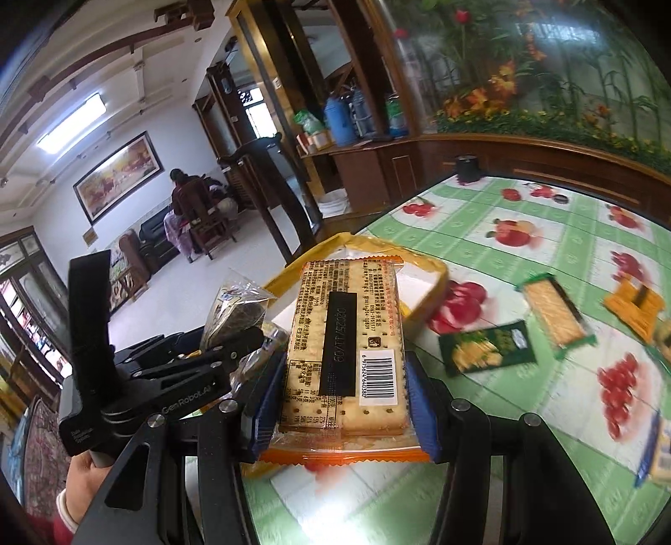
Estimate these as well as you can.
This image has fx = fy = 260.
Work out which of the spot at (x=435, y=105) and the spot at (x=244, y=460) is closer to the camera. The spot at (x=244, y=460).
Please give distance of the spot at (x=435, y=105) from the spot at (x=124, y=258). [inches] Approximately 180.8 inches.
I'd like to know the distance between the spot at (x=529, y=390) and the spot at (x=127, y=209). [inches] Approximately 210.6 inches.
how much further back is the spot at (x=127, y=209) compared to the spot at (x=337, y=351)
[inches] Approximately 126.2 inches.
Tell me the distance from the camera to the spot at (x=529, y=390). [inches] Approximately 6.5 inches.
